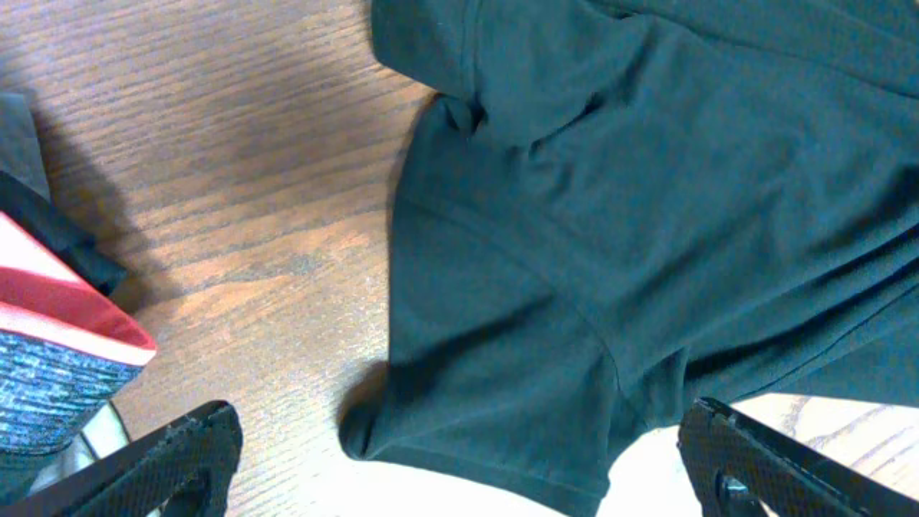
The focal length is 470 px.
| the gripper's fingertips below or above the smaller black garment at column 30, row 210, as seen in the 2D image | Below |
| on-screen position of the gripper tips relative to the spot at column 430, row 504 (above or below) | Above |
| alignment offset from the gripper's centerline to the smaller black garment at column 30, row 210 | Left by 6.7 in / up by 0.4 in |
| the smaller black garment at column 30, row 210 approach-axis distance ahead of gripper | 4.0 in |
